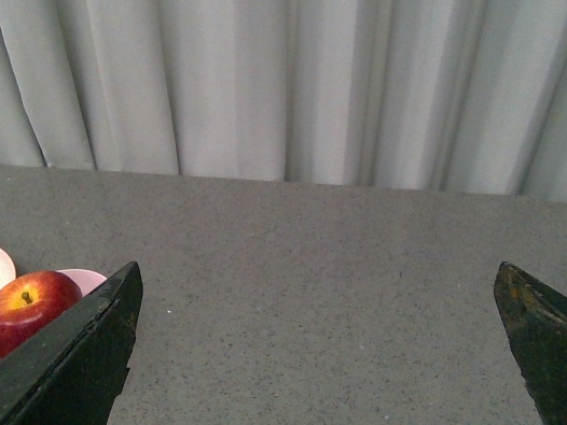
Query: Could you estimate how far the apple at <33, 299> is from the fingertips of the gripper (cm)? Format: JSON
Result: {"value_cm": 34.5}
